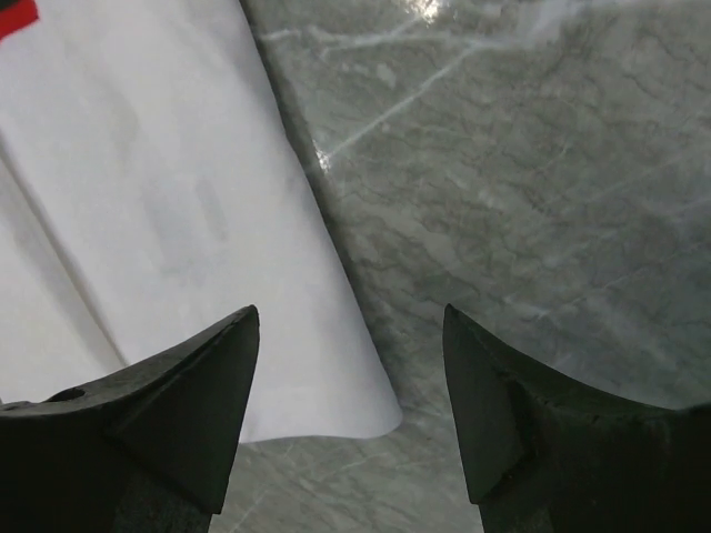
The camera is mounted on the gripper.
Q1. From the camera, how far is pixel <623, 179>?
A1. 15 cm

Q2. Quick check: how far is pixel <599, 18> from pixel <81, 42>?
A2. 20 cm

Q3. What distance is pixel <81, 42> from the camera at?
A3. 18 cm

Q4. Which is nearest the camera out of pixel <320, 475> and pixel <279, 21>?
A4. Pixel <279, 21>

